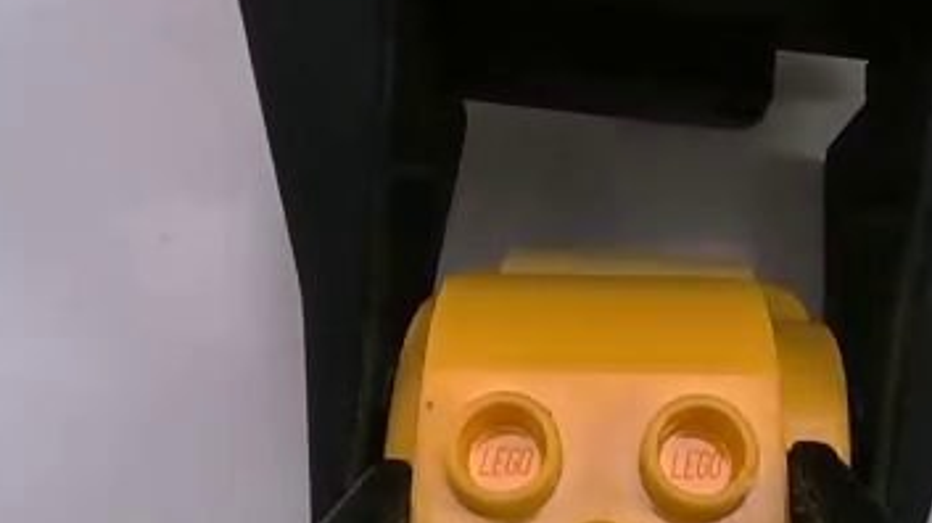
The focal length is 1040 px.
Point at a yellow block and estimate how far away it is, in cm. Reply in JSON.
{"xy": [600, 511], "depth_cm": 8.4}
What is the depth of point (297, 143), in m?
0.119
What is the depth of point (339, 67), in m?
0.119
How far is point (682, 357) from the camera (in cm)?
9.1
